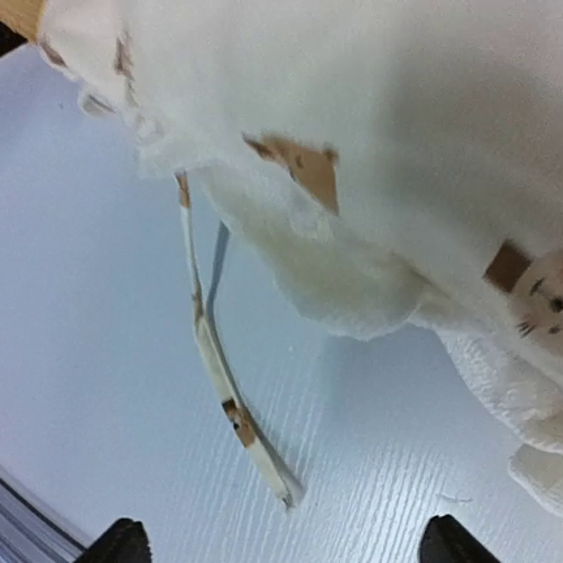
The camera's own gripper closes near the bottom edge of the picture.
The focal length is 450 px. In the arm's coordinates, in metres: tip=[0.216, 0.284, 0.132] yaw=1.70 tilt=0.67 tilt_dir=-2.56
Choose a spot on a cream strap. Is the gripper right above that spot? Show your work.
Cream strap: at (265, 459)
Spot straight below the gripper: (374, 445)
Error right in the picture ~ -0.062 m
Error up in the picture ~ -0.009 m
Picture right, in the arm's axes = (cos(yaw), sin(yaw)) = (cos(1.70), sin(1.70)) = (-0.129, 0.992)
Picture up, in the arm's axes = (-sin(yaw), cos(yaw)) = (-0.992, -0.129)
Move = error right * picture right + error up * picture up = -0.062 * (-0.129, 0.992) + (-0.009) * (-0.992, -0.129) = (0.017, -0.060) m
New position = tip + move = (0.216, 0.284) + (0.017, -0.060) = (0.233, 0.224) m
Distance to move = sqrt(0.017**2 + (-0.060)**2) = 0.062 m
Lined up (within 0.02 m)? 0.062 >= 0.02, so no
